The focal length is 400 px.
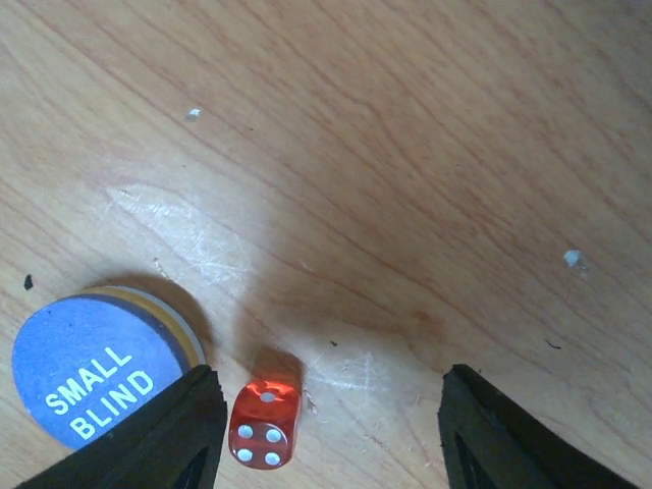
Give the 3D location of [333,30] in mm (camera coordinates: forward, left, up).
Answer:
(85, -2, 46)

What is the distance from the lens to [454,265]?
0.315 ft

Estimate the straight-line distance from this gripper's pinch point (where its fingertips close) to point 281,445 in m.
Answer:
0.019

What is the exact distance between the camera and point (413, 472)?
0.369ft

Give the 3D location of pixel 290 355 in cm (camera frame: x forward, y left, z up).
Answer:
(10.6, 1.0, -3.0)

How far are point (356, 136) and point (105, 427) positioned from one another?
98 mm

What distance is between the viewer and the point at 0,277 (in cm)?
10.9

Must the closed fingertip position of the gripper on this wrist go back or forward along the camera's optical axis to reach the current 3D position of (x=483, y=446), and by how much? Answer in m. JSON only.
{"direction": "back", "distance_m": 0.027}

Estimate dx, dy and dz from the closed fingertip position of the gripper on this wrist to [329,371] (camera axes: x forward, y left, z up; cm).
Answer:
(1.1, 0.0, 0.0)

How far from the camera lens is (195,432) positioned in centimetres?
7.5

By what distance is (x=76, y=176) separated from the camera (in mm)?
99

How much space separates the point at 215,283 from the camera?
0.338ft

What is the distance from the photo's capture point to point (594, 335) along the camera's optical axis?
0.097 metres

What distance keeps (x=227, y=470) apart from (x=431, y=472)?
60mm

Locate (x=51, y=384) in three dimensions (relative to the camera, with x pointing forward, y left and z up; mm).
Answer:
(102, 71, -36)

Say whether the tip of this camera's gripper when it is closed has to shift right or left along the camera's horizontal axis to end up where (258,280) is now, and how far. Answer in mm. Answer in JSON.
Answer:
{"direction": "left", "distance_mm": 18}

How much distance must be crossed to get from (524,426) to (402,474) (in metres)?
0.064

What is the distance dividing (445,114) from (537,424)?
63 mm

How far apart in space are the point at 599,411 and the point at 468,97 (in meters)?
0.087

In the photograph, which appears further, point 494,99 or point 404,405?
point 404,405

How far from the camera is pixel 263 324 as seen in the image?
0.344ft

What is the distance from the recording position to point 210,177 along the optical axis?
9.6 cm

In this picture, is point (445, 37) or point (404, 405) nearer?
point (445, 37)

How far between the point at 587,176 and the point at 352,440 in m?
0.090
